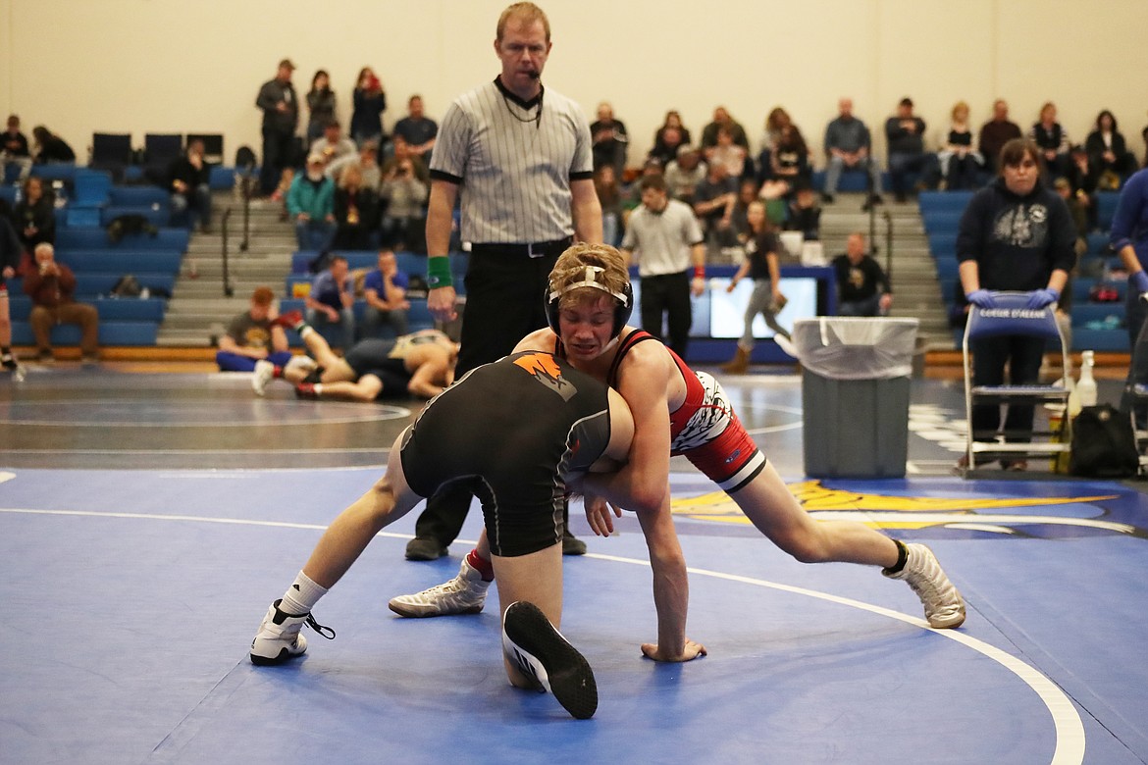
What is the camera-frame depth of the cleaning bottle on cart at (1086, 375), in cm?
652.0
